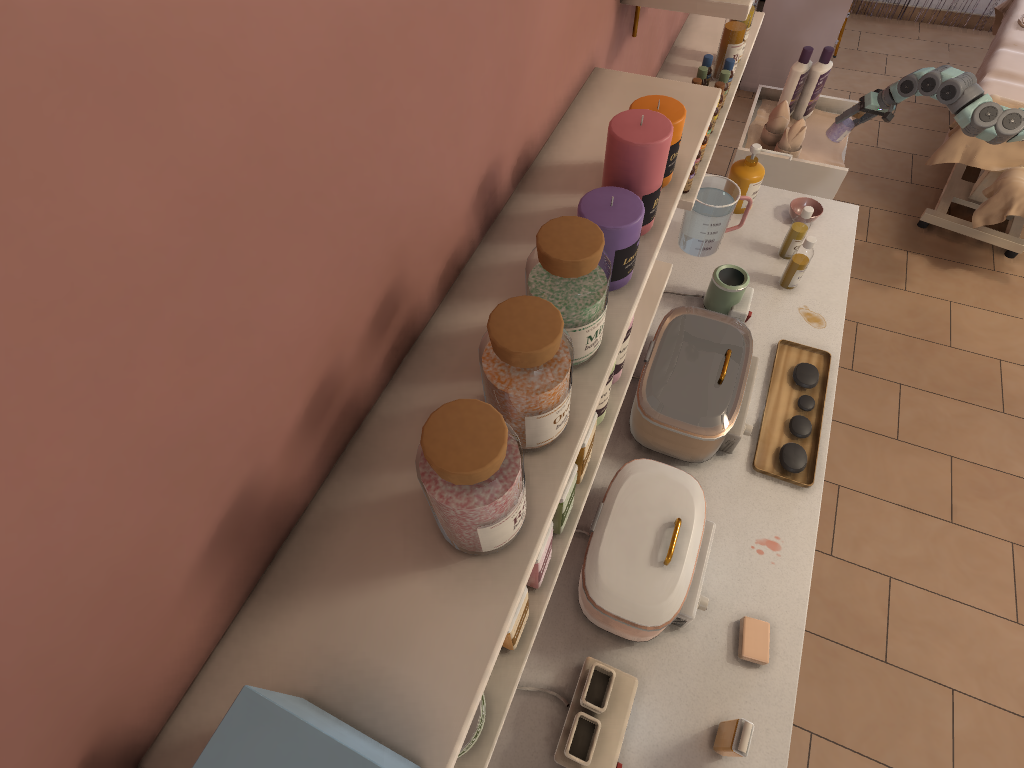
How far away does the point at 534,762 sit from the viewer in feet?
3.17

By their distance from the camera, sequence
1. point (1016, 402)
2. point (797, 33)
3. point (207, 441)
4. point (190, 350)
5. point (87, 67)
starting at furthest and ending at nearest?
point (797, 33) > point (1016, 402) > point (207, 441) > point (190, 350) > point (87, 67)

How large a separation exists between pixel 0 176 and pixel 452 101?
330 millimetres

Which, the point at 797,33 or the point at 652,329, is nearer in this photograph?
the point at 652,329

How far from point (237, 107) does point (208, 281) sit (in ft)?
0.28

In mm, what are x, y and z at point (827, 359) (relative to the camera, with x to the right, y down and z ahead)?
(810, -63, 1414)

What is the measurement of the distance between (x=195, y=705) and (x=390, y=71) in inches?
16.97

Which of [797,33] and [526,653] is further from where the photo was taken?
[797,33]

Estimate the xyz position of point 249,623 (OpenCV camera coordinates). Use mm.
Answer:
(-183, 167, 384)

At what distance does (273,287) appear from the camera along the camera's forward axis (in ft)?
1.05

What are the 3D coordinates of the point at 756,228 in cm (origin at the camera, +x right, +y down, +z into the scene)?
(75.5, -48.0, 170.2)

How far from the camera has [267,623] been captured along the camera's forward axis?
15.09 inches

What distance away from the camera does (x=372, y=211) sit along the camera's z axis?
390 millimetres

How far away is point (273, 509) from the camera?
39.1 centimetres

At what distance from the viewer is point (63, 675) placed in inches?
10.63

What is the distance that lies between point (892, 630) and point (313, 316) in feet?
7.45

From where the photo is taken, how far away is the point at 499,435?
1.044 feet

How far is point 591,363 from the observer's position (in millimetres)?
496

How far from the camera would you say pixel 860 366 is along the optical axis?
249.2 cm

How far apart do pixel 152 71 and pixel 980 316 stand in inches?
133.26

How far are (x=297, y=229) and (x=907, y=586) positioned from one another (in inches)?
94.00

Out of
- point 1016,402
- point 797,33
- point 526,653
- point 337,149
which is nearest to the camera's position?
point 337,149

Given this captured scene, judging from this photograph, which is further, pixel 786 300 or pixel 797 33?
pixel 797 33
